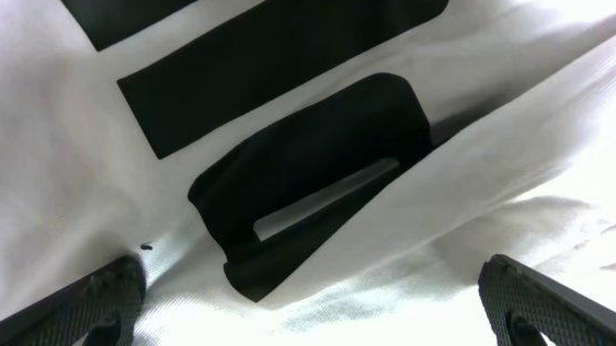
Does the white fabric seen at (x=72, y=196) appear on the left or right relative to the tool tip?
Left
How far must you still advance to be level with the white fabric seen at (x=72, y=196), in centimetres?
0.5 centimetres
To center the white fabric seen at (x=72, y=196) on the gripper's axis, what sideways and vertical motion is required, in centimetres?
6.1 centimetres to the left and 2.1 centimetres up
